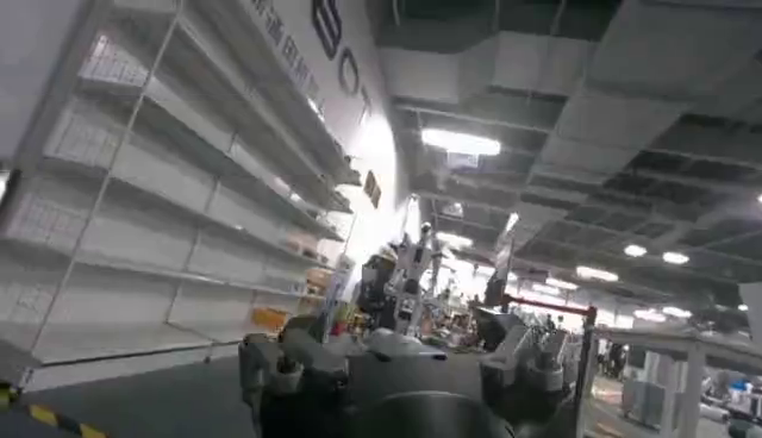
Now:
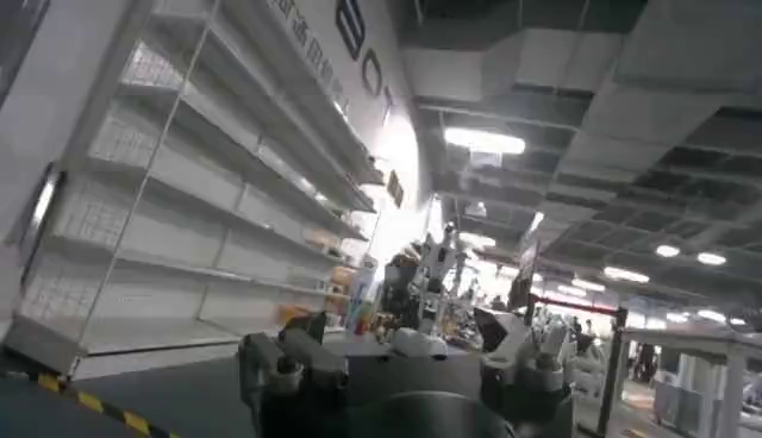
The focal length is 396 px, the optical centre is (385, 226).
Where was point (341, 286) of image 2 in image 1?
[316, 287]
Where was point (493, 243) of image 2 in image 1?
[469, 243]
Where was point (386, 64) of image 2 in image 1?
[363, 64]
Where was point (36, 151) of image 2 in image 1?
out of view
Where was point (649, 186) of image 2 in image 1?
[618, 188]
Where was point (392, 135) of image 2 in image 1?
[369, 135]
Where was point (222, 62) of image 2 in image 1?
[190, 58]
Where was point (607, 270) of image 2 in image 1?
[579, 269]
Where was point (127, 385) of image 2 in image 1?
[86, 395]
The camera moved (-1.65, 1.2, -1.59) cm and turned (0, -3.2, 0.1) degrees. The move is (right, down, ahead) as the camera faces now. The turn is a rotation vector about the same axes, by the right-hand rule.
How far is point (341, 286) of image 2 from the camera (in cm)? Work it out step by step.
Same point in image 1: (316, 287)
Lens distortion: small
Without the rotation = (316, 287) rotated by (0, 3.2, -0.1) degrees = (339, 287)
Parallax in x = 339 - 341 = -2 px, too small to triangulate
Estimated depth ≈ 462.2 cm
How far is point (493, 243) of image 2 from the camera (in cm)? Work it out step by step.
Same point in image 1: (469, 243)
Lens distortion: small
Without the rotation = (469, 243) rotated by (0, 3.2, -0.1) degrees = (492, 243)
Parallax in x = 492 - 493 = -1 px, too small to triangulate
Estimated depth ≈ 905.5 cm
